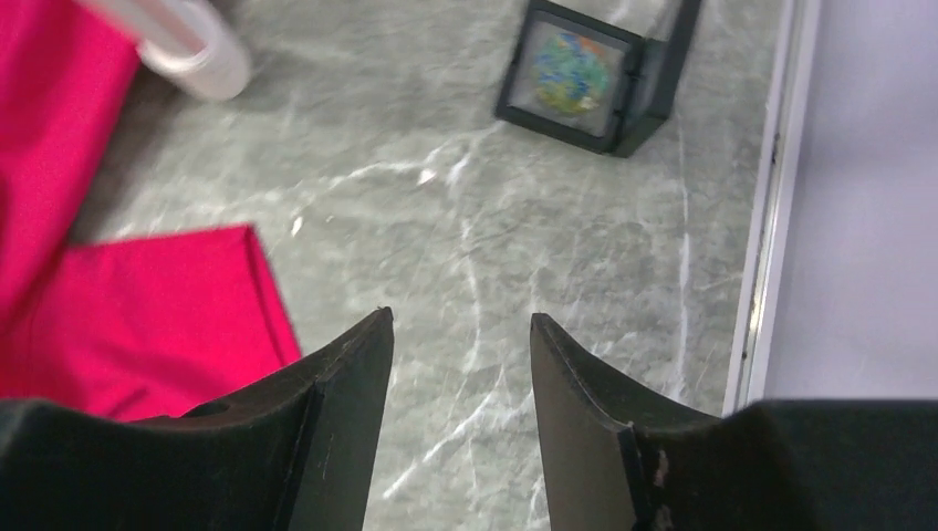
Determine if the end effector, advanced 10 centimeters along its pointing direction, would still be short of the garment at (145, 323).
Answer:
No.
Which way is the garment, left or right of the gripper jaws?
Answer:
Left.
